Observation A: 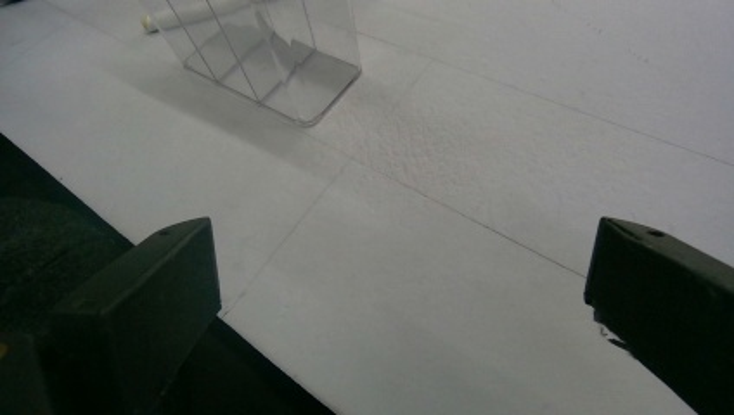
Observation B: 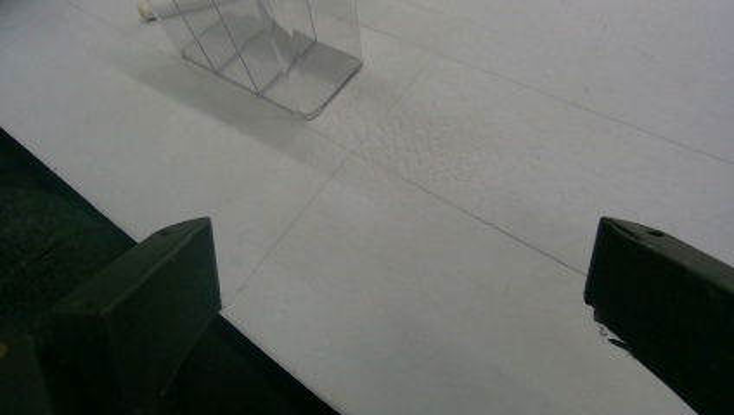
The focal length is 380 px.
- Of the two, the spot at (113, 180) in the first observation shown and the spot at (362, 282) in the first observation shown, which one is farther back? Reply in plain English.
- The more distant is the spot at (113, 180) in the first observation shown.
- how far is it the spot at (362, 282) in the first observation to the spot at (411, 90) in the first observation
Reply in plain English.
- Straight line: 12.6 cm.
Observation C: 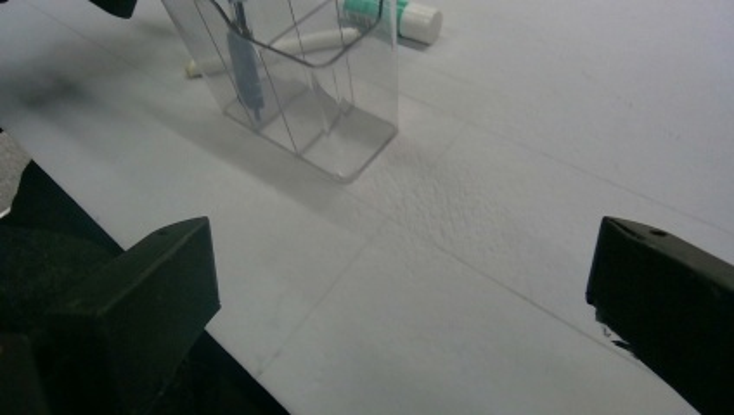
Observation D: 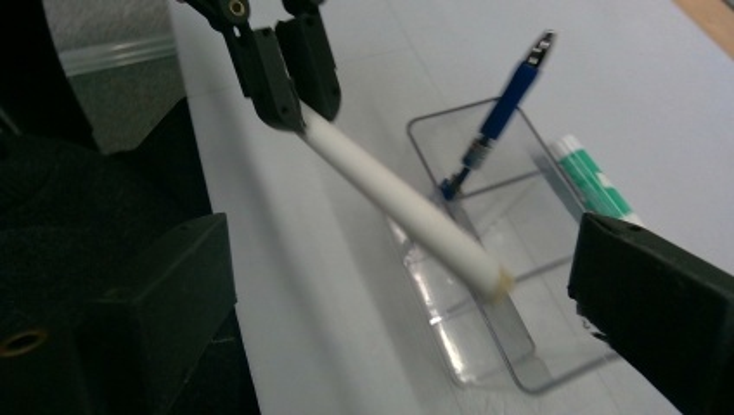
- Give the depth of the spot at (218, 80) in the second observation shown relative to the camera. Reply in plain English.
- It's about 25.3 cm away.
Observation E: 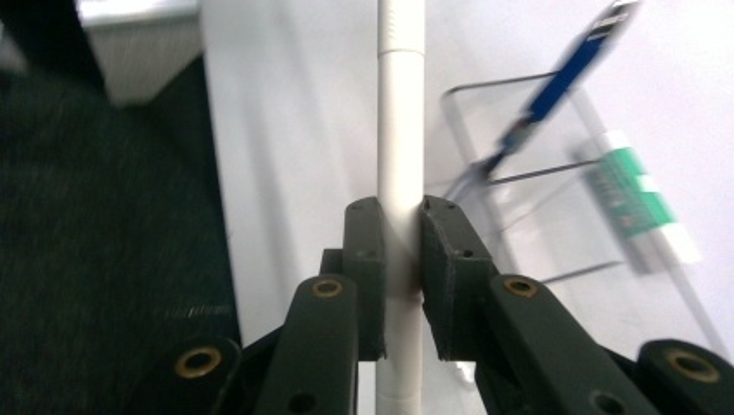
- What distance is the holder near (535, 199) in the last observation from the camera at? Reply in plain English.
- Depth: 25.7 cm.
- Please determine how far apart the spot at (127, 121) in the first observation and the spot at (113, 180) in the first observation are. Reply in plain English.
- Estimated: 4.8 cm.
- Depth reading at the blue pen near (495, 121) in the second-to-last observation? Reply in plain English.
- That's 18.7 cm.
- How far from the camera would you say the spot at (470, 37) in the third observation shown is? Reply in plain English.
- Roughly 30.4 cm from the viewpoint.
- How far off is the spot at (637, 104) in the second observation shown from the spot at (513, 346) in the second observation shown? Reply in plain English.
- Roughly 15.6 cm in a straight line.
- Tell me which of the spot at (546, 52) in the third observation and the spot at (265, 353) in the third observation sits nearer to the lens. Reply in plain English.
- Pretty sure it's the spot at (265, 353) in the third observation.
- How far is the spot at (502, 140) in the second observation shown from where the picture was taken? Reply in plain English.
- Looks like 20.6 cm.
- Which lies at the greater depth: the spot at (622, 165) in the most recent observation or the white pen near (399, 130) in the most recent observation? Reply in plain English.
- The spot at (622, 165) in the most recent observation is more distant.
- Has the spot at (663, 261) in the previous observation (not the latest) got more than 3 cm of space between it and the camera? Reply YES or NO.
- YES
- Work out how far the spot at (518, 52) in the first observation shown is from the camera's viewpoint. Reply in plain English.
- It's 23.9 cm away.
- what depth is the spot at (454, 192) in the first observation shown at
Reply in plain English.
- Roughly 19.7 cm.
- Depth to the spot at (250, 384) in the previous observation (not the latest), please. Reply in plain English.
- Maybe 23.1 cm.
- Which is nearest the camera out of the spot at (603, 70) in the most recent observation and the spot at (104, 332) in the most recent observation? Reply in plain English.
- Looks like the spot at (104, 332) in the most recent observation.
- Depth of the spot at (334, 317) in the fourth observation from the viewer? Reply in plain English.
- Roughly 23.6 cm.
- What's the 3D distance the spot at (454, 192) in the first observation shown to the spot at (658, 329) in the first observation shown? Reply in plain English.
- 12.8 cm or so.
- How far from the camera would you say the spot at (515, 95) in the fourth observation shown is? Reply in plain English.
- 17.9 cm from the camera.
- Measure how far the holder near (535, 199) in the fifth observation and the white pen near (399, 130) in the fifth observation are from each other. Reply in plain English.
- approx 19.0 cm
